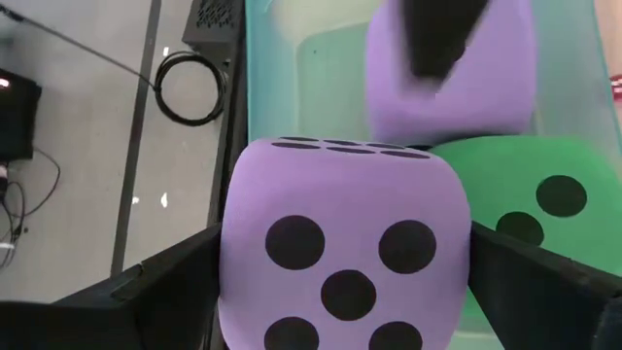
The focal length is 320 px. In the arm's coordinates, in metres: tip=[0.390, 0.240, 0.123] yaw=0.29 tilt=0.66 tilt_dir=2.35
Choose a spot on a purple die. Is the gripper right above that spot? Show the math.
Purple die: pixel (346, 224)
Where the gripper would land: (342, 233)
Gap right in the image ≈ 0.008 m
Gap up in the image ≈ 0.002 m
Image right, in the arm's axes = (cos(yaw), sin(yaw)) = (cos(0.29), sin(0.29)) = (0.958, 0.286)
Image up, in the arm's axes = (-sin(yaw), cos(yaw)) = (-0.286, 0.958)
Move = gap right × image right + gap up × image up = 0.008 × (0.958, 0.286) + 0.002 × (-0.286, 0.958) = (0.007, 0.004) m
Goal = tip + move = (0.390, 0.240) + (0.007, 0.004) = (0.397, 0.244) m
Distance to move = √(0.007² + 0.004²) = 0.008 m
Lined up (within 0.02 m)? 0.008 < 0.02, so yes
